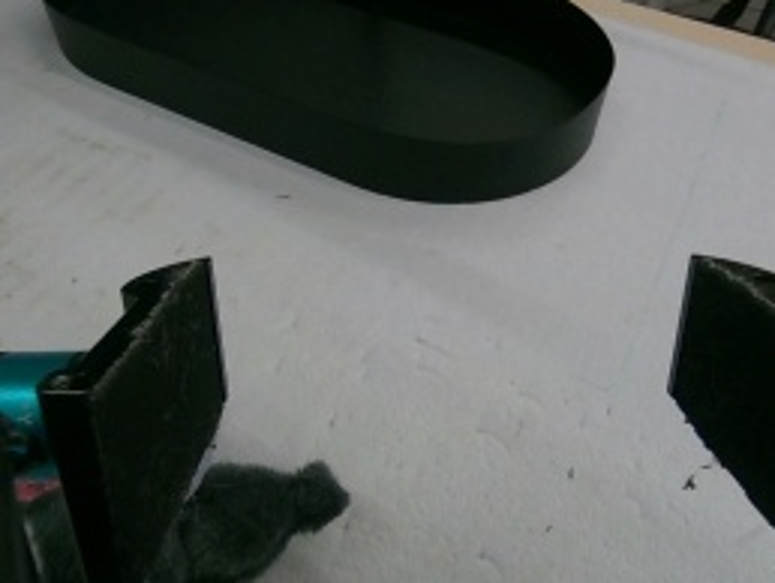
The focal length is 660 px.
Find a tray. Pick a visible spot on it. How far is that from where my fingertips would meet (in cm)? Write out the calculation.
Where the fingertips would meet: pixel (447, 371), depth ≈ 11.2 cm
Tray: pixel (416, 82), depth ≈ 32.4 cm
Ahead = object depth − fingertip depth = 32.4 − 11.2 = 21.2 cm
Right of the fingertips ≈ 0.1 cm
Down from the fingertips ≈ -13.1 cm
Distance = √(ahead² + right² + down²) = √(21.2² + 0.1² + (-13.1)²) = 24.9 cm
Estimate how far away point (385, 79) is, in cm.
32.4
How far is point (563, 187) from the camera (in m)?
0.28
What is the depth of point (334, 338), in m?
0.22
